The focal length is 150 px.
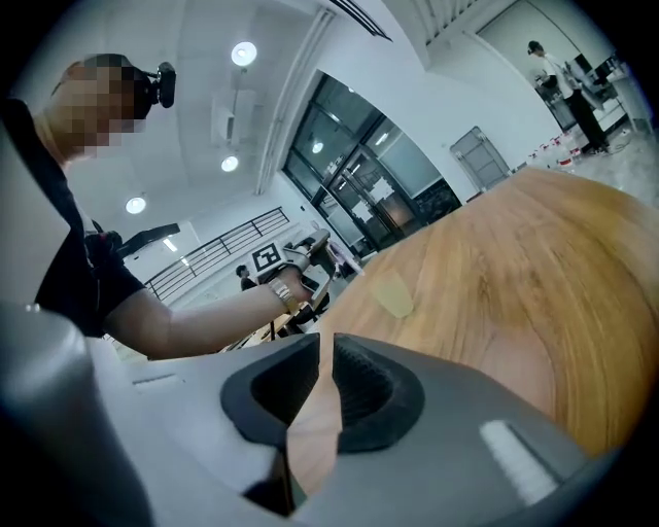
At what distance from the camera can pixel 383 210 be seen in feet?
10.887

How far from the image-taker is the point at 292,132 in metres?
3.267

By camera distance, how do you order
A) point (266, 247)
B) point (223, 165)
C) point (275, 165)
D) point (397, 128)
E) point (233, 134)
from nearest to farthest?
point (266, 247) → point (397, 128) → point (233, 134) → point (223, 165) → point (275, 165)

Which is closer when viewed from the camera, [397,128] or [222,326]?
[222,326]

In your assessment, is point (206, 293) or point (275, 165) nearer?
point (206, 293)

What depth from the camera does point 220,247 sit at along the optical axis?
378.8cm

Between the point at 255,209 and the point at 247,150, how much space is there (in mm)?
1778

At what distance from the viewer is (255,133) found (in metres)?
3.166

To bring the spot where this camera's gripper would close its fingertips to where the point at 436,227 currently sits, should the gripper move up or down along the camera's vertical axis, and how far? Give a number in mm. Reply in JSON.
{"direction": "up", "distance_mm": 198}

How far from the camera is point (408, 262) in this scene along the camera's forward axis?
0.537 m

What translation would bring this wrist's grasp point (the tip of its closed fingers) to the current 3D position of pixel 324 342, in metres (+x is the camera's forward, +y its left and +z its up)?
(0.366, 0.009, -0.215)

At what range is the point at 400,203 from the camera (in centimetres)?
301.0

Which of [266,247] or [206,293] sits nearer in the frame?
[266,247]

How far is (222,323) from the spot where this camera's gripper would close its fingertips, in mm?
208

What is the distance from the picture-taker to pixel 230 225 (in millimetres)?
4045

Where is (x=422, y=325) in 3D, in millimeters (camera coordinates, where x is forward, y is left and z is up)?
(252, -173, -122)

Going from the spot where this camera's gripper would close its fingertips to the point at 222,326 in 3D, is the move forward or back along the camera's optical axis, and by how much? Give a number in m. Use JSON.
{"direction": "forward", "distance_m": 0.109}

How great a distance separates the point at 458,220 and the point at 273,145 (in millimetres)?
4633

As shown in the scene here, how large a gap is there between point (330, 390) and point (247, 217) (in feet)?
16.597

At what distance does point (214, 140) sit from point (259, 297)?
4496 mm

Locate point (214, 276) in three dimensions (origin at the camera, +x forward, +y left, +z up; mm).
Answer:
(3437, 2935, -416)

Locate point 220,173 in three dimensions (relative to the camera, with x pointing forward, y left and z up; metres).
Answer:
(3.493, 3.038, 2.423)

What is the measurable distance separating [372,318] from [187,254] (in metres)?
4.881

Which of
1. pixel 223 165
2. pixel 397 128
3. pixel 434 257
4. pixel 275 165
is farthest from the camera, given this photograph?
pixel 275 165

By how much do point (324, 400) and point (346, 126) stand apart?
4001mm

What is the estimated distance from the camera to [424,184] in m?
2.511

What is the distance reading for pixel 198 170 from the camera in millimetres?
2910
